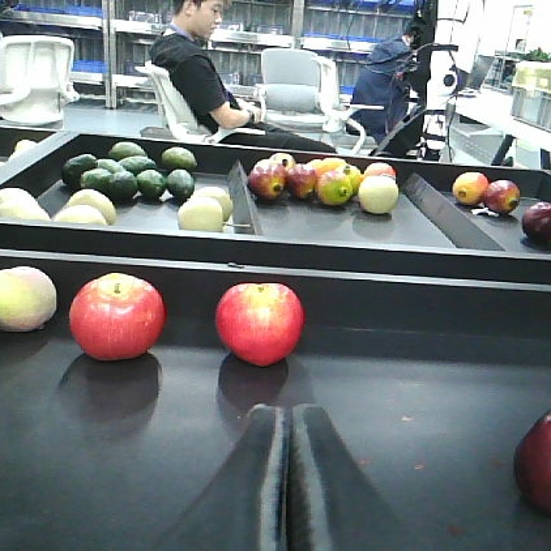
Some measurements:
need width of the red apple @ column 116, row 312
Give it in inches.
Answer:
around 3.9 inches
Tell me the distance from the viewpoint to the red apple @ column 116, row 312. Give it in inches.
Answer:
around 26.7 inches
